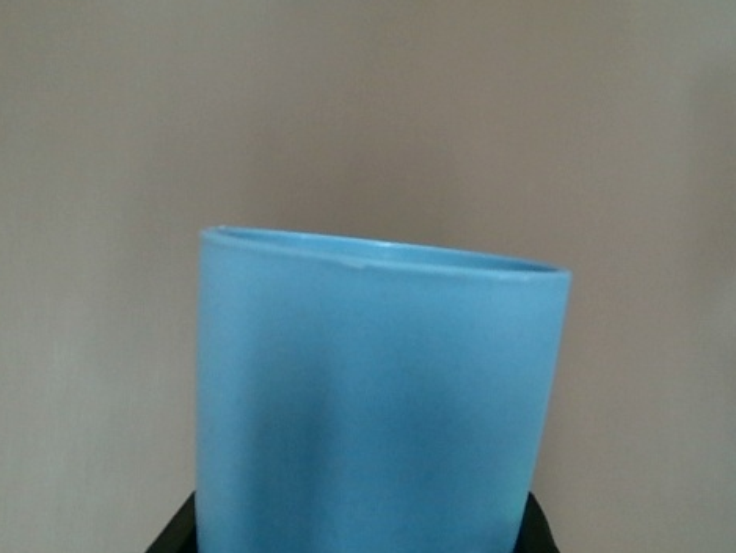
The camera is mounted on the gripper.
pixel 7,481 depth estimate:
36.8 cm.
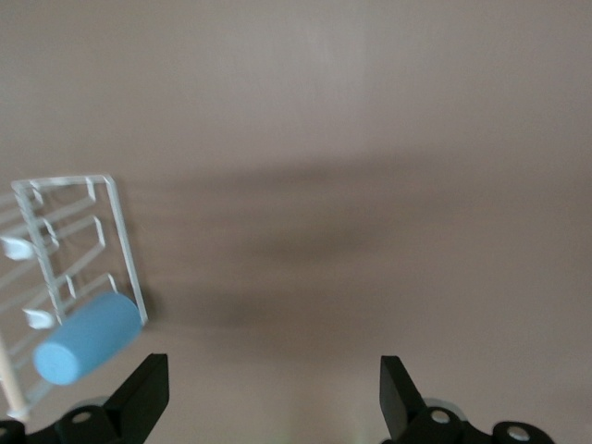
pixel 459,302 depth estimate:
51.9 cm.
